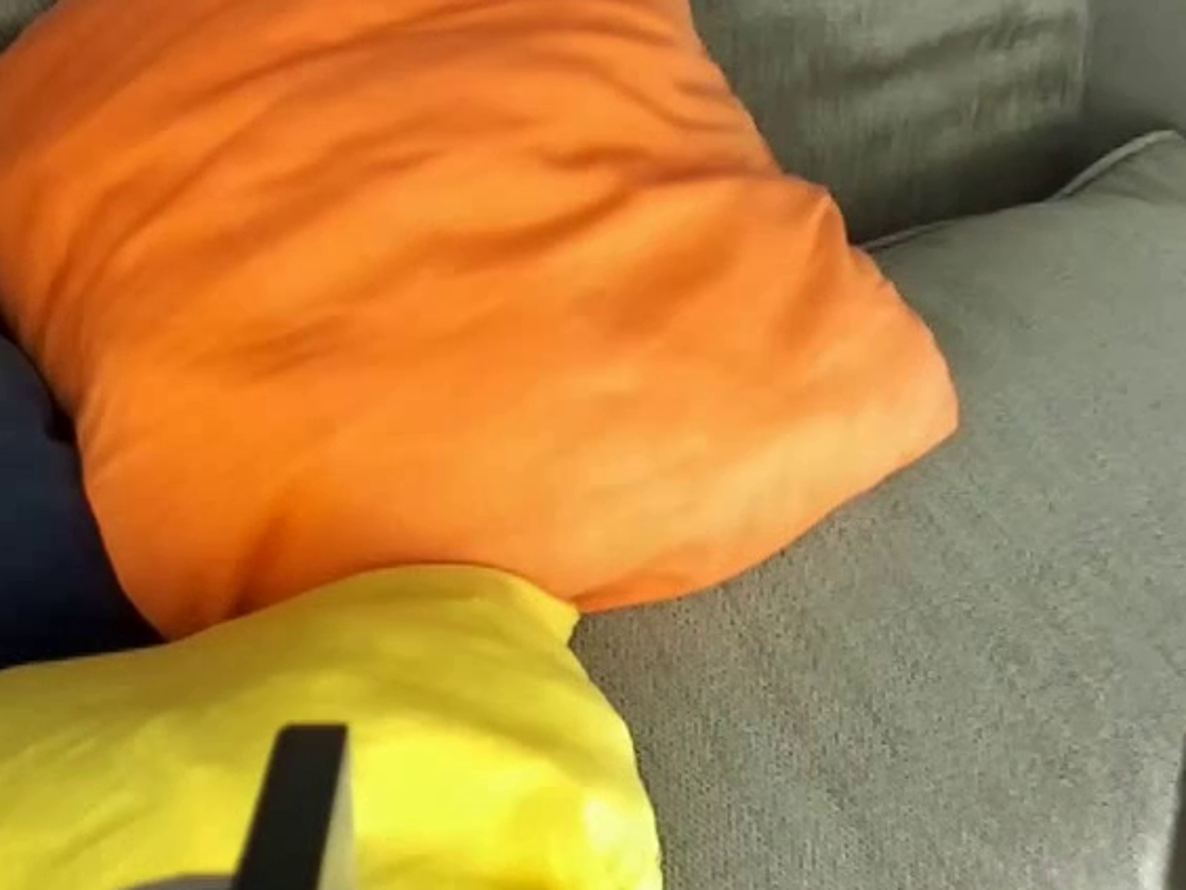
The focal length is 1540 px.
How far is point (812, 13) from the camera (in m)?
0.918
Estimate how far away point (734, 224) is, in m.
0.692
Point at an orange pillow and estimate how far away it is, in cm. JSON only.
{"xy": [446, 312], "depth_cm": 65.0}
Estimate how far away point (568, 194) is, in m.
0.667
